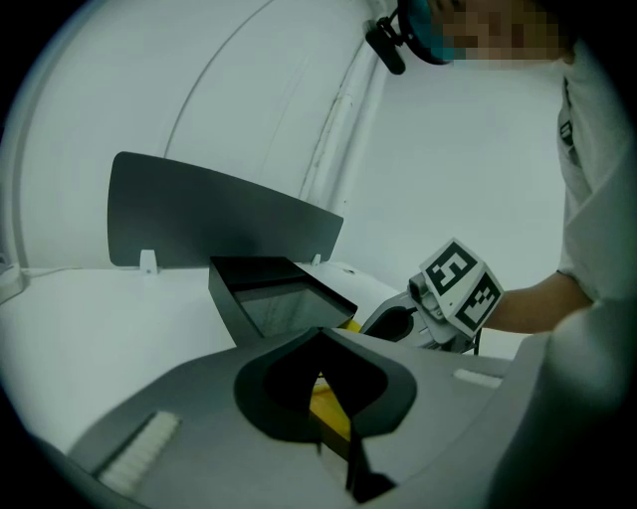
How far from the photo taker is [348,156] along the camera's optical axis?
707 millimetres

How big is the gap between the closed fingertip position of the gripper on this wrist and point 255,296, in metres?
0.17

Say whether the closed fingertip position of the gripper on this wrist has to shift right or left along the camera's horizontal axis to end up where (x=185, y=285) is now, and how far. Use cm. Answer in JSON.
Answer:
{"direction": "left", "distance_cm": 29.6}

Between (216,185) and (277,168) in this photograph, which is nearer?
(216,185)

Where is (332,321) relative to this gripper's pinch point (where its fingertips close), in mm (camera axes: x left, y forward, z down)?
(-16, 134, 63)

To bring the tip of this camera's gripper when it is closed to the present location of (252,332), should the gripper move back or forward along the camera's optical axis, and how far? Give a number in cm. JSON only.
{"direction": "forward", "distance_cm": 4.5}

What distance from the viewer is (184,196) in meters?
0.24

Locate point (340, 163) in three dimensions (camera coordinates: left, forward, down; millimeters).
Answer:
(-119, 747, -500)

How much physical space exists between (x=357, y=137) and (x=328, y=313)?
0.86 meters

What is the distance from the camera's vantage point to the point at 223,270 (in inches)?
9.61

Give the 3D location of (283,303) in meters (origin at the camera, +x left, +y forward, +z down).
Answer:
(0.062, 0.247, 0.086)

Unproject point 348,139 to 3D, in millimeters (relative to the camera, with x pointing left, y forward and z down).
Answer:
(-167, 714, -645)

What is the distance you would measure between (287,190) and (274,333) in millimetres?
549

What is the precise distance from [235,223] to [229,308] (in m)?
0.24

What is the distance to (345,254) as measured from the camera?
0.94 metres

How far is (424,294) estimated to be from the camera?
0.16m

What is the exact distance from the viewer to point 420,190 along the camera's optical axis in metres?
0.69

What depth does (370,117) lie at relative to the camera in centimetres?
64.2

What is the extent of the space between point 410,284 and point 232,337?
10.92 inches

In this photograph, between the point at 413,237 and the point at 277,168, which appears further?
the point at 413,237

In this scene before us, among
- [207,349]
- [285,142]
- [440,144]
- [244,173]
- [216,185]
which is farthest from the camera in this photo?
[440,144]

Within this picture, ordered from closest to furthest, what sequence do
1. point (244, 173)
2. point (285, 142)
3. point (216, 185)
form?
1. point (216, 185)
2. point (244, 173)
3. point (285, 142)

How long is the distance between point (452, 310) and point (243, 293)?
0.910 ft

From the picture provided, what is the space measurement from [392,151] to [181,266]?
1118 millimetres

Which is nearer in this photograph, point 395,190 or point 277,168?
point 277,168

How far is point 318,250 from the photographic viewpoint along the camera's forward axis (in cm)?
67.8

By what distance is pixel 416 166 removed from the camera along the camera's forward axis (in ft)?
2.25
